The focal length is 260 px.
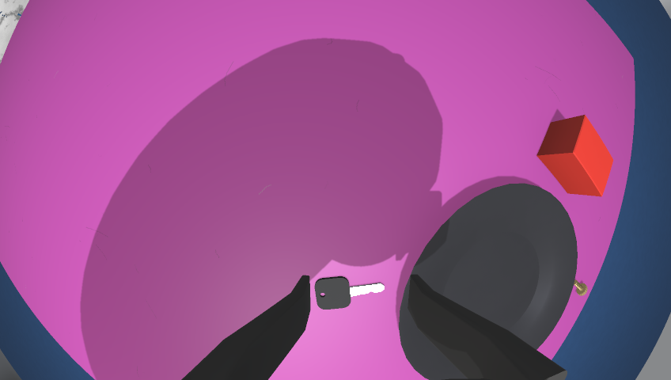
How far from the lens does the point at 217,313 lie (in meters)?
0.198

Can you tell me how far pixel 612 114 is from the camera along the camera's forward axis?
193 mm

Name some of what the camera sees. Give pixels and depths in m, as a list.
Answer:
- key (340, 291): 0.195 m
- block (576, 156): 0.147 m
- bolt (581, 288): 0.193 m
- plate (497, 269): 0.195 m

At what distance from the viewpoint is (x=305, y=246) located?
196mm

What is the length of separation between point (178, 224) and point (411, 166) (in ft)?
0.640

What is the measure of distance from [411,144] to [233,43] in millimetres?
168

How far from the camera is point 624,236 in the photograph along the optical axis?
3.155 ft

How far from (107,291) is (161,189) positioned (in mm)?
149

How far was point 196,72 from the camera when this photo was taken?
0.188 m

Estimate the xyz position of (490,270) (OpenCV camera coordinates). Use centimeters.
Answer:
(13.4, 7.0, 19.5)

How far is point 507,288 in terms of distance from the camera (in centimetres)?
19.7

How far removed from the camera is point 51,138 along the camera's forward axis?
18.7cm

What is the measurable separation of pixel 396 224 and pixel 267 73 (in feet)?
0.505

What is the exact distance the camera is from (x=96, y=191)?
0.191m

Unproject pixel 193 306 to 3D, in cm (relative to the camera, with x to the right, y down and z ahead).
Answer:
(-12.7, 10.5, 19.8)
